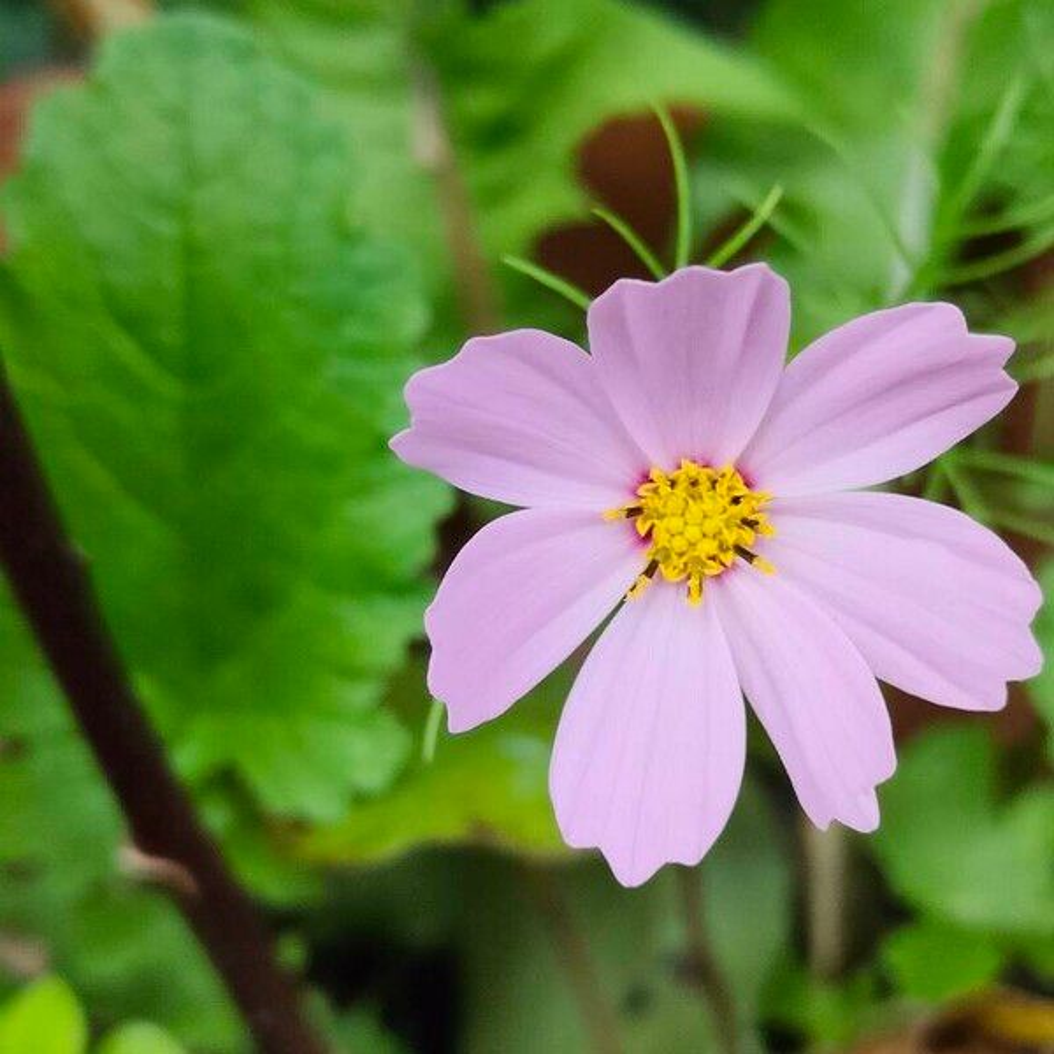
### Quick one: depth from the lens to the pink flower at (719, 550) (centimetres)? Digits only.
23.6

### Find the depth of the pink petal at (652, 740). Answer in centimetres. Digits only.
22.4

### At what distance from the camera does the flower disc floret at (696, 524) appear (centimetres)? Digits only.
23.5

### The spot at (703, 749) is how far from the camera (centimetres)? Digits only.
22.3

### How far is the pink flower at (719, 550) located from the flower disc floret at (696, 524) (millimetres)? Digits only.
4

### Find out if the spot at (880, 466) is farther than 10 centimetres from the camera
yes

